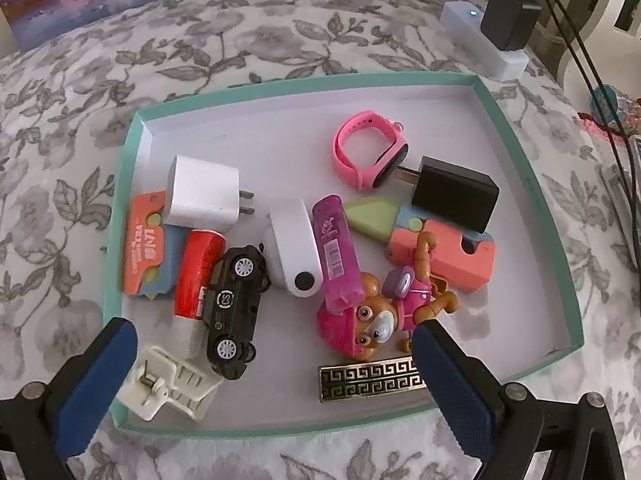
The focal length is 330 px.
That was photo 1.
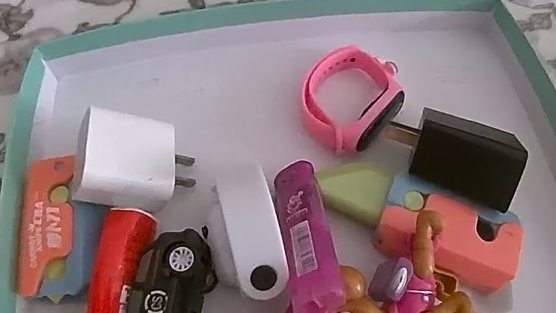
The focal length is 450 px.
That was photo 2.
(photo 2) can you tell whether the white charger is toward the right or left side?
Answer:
Left.
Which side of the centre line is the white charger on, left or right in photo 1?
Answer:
Left.
